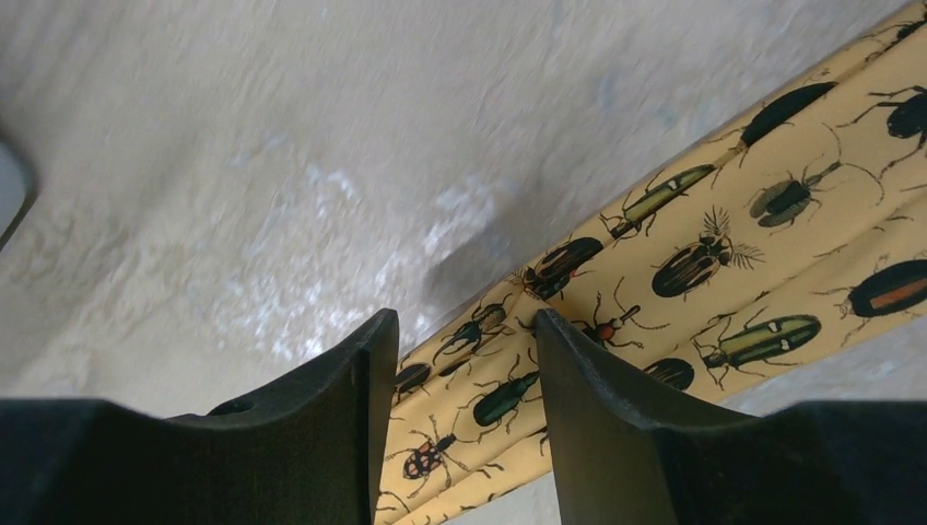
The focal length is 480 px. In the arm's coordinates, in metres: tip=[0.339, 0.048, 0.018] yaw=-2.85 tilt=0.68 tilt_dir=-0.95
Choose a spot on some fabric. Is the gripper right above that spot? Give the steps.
Fabric: at (748, 265)
Going straight down, the gripper lands at: (472, 312)
Gap right in the picture ≈ 0.078 m
Gap up in the picture ≈ 0.020 m
Picture right, in the arm's axes = (cos(yaw), sin(yaw)) = (cos(-2.85), sin(-2.85)) = (-0.958, -0.287)
Picture up, in the arm's axes = (-sin(yaw), cos(yaw)) = (0.287, -0.958)
Move = gap right × picture right + gap up × picture up = 0.078 × (-0.958, -0.287) + 0.020 × (0.287, -0.958) = (-0.069, -0.042) m
Target = tip + move = (0.339, 0.048) + (-0.069, -0.042) = (0.270, 0.006) m
Length of the move = √((-0.069)² + (-0.042)²) = 0.081 m
Lined up (within 0.02 m)? 0.081 ≥ 0.02, so no
